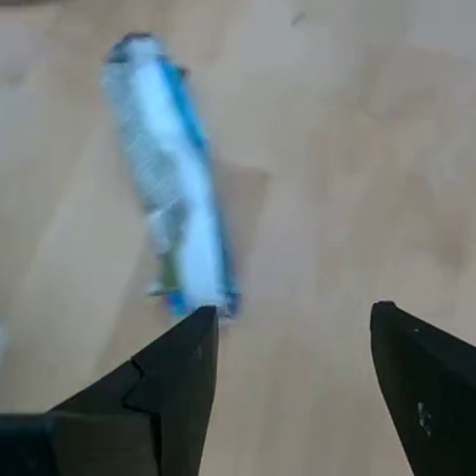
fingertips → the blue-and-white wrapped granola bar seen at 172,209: 9 cm.
